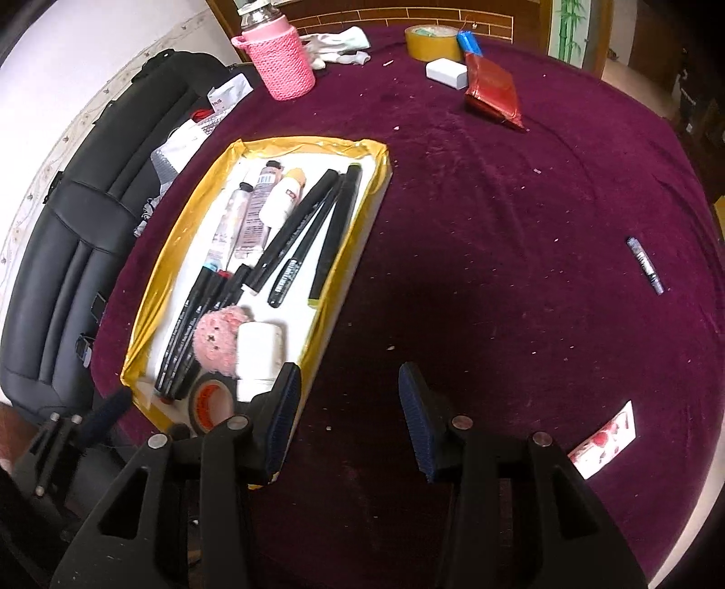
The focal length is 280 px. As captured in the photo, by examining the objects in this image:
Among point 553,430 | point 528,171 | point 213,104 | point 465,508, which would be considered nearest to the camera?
point 465,508

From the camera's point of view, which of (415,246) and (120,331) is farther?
(120,331)

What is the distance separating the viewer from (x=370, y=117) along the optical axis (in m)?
0.295

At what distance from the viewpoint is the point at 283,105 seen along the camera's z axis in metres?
0.354

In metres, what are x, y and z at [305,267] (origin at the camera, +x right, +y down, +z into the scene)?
(-0.036, -0.025, 0.232)

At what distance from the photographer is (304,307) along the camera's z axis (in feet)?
0.724

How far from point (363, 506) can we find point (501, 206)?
10.84 inches

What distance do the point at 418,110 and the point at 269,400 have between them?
349 mm

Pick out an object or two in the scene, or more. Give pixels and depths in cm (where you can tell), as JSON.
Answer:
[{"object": "pink pompom", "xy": [216, 341], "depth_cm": 20.3}, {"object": "black tape roll", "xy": [209, 400], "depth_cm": 20.7}, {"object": "white bottle", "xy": [260, 346], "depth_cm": 18.6}, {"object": "small patterned tube", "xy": [605, 437]}, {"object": "black chair", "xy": [59, 253]}, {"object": "pink knitted bottle holder", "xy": [285, 61], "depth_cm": 28.9}]

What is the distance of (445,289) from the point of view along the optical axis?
0.680ft

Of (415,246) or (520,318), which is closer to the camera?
(520,318)

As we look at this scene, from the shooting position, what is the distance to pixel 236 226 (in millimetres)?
266

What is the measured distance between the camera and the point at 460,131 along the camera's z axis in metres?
0.258

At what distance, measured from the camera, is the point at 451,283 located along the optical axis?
208 millimetres

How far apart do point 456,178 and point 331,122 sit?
18.1 cm

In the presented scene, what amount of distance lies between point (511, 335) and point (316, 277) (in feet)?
0.510

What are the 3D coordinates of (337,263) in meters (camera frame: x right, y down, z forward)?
(-0.008, -0.022, 0.181)

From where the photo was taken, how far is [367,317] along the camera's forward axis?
0.214 metres
